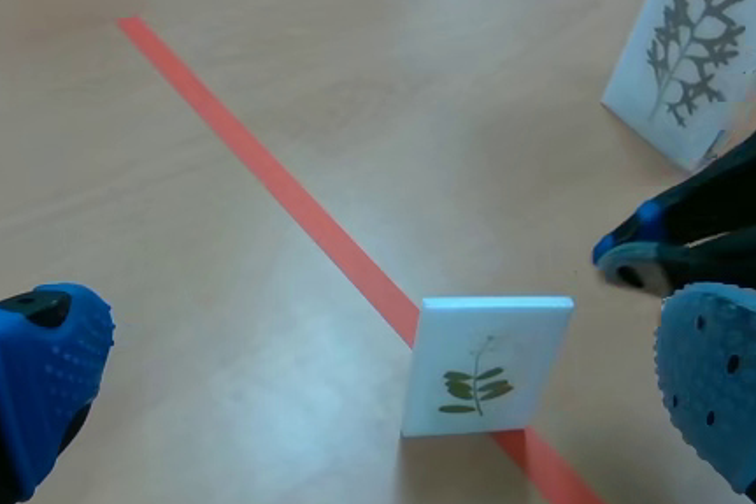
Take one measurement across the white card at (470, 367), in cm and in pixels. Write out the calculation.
Real size: about 6.1 cm
Endpoints: (413, 367), (551, 367)
Size in the image = 551 - 413 = 138 px
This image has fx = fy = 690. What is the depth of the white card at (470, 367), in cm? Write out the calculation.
Distance from the camera = focal length * real size / size in the image = 690 * 6.1 / 138 = 30.5 cm
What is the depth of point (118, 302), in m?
0.362
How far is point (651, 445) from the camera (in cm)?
32.8
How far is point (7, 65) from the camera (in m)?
0.474
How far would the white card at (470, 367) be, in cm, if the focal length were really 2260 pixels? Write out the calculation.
Distance from the camera = focal length * real size / size in the image = 2260 * 6.1 / 138 = 99.9 cm
